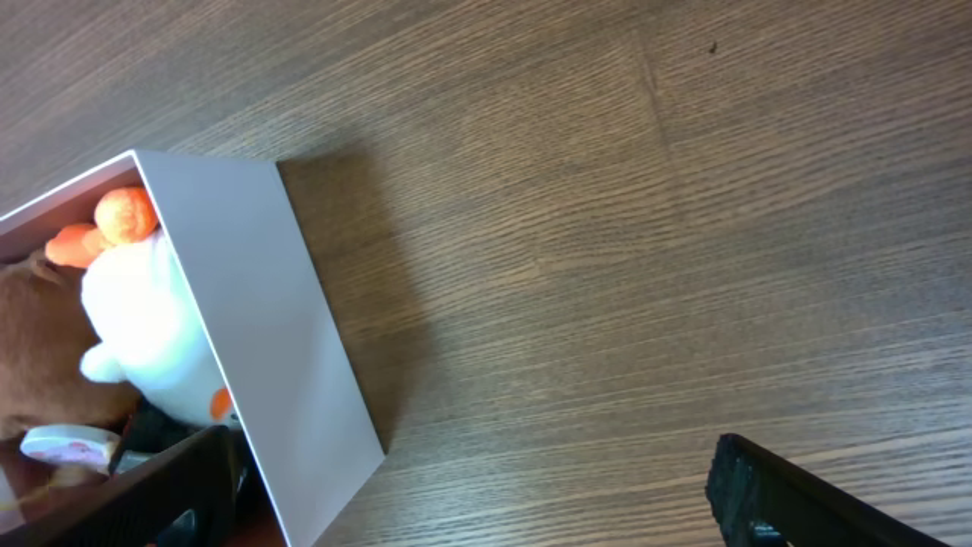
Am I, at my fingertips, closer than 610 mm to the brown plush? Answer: Yes
